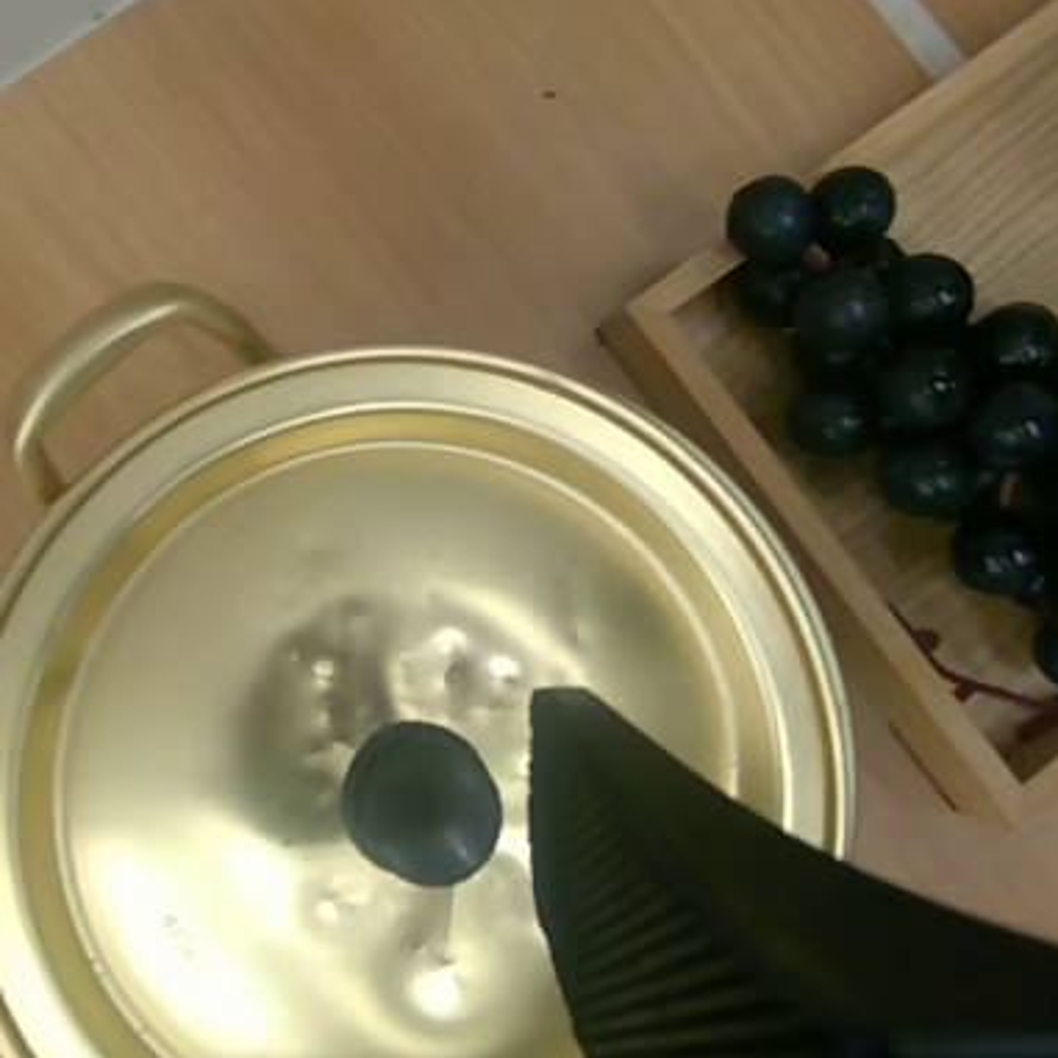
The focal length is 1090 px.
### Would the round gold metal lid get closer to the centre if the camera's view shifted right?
no

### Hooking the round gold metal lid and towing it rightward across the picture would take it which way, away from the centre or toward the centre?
toward the centre

